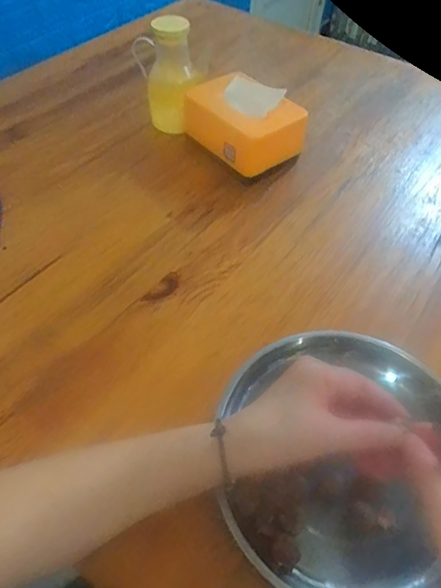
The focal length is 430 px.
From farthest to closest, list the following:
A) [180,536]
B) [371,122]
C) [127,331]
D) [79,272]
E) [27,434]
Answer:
[371,122] > [79,272] > [127,331] > [27,434] > [180,536]

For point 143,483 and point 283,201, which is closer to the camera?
point 143,483

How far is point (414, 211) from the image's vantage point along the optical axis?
0.603 m

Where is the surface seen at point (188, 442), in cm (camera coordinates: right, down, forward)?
(-2.3, 10.8, 31.3)

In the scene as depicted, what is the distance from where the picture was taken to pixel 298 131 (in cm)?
60.6

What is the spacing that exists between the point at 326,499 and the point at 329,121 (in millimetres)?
633

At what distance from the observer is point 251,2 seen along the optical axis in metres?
1.963

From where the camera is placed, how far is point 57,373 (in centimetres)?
43.5

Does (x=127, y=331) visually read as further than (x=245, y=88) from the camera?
No

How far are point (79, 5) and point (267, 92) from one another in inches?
36.85

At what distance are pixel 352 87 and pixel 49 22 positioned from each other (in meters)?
0.872

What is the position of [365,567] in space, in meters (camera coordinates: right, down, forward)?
(0.115, 0.216, 0.340)

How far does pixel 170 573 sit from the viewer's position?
33.8cm

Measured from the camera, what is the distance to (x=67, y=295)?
49.3 centimetres

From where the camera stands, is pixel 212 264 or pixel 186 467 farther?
pixel 212 264

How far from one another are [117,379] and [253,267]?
8.26 inches

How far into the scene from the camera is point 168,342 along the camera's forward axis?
1.510 feet

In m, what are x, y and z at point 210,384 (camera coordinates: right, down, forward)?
(-0.010, 0.092, 0.435)

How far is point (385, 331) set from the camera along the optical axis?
0.479 meters

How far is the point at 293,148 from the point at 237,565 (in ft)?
1.699

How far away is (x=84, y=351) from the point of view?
451 millimetres

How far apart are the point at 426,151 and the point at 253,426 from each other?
0.589 metres

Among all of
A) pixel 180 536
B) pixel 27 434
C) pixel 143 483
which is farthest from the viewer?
pixel 27 434
